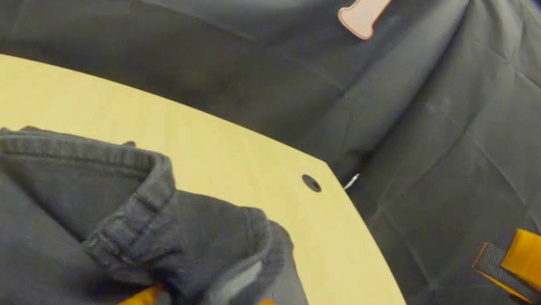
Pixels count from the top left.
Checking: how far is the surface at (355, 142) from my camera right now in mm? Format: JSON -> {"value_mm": 932}
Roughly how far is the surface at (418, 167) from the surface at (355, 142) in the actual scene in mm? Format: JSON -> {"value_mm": 259}
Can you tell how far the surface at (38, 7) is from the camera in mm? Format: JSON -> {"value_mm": 413}
